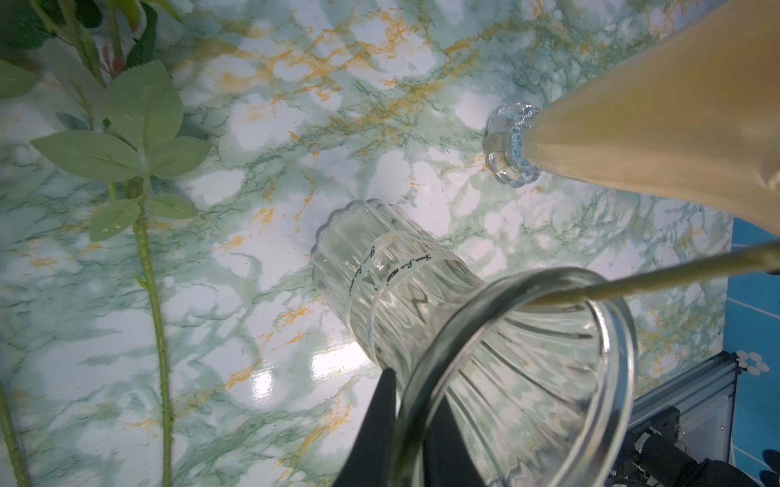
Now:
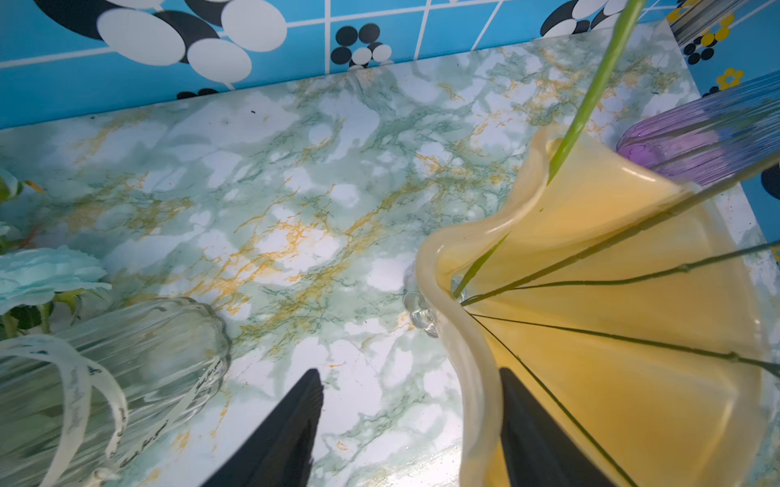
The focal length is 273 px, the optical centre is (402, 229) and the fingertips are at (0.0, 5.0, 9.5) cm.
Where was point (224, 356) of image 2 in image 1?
[311, 143]
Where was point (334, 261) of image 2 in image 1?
[429, 79]
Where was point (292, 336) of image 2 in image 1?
[380, 144]
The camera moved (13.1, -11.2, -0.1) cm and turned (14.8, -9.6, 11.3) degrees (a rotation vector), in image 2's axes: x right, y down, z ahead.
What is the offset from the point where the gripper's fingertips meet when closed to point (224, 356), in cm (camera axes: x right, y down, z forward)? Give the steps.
Same point in image 1: (311, 143)
Lens distortion: small
Corrected for the turn = (311, 143) rotated by (-14.8, 9.6, -11.3) degrees = (355, 231)
Parallax in x = 355 - 224 = 131 px
Pixels from centre = 355 - 402 = -47 px
Depth = (focal length × move right - pixels from centre × move ahead) / parallax = (273 × 13.1 - (-47) × (-0.1)) / 131 = (3576.3 - 4.7) / 131 = 3571.6 / 131 = 27.3 cm
Right of the camera ≈ -18.0 cm
Down from the camera ≈ 12.1 cm
Offset = (right, down, depth) - fingertips = (-18.0, 12.1, 27.3) - (0.0, 5.0, 9.5) = (-18.0, 7.1, 17.8) cm
Would closing now pinch that exact spot? no
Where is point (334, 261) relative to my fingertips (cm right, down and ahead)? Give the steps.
Same point in image 1: (429, 79)
Lens distortion: small
Corrected for the turn = (429, 79) rotated by (-14.8, 9.6, -11.3) degrees = (450, 152)
Parallax in x = 450 - 334 = 116 px
Pixels from centre = 450 - 402 = 48 px
Depth = (focal length × move right - pixels from centre × move ahead) / parallax = (273 × 13.1 - 48 × (-0.1)) / 116 = (3576.3 - (-4.8)) / 116 = 3581.1 / 116 = 30.9 cm
Right of the camera = (x - centre x) × depth / focal length = (334 - 402) × 30.9 / 273 = -7.7 cm
Down from the camera = (y - centre y) × depth / focal length = (261 - 229) × 30.9 / 273 = 3.6 cm
Offset = (right, down, depth) - fingertips = (-7.7, 3.6, 30.9) - (0.0, 5.0, 9.5) = (-7.7, -1.4, 21.4) cm
Would closing now pinch that exact spot? no
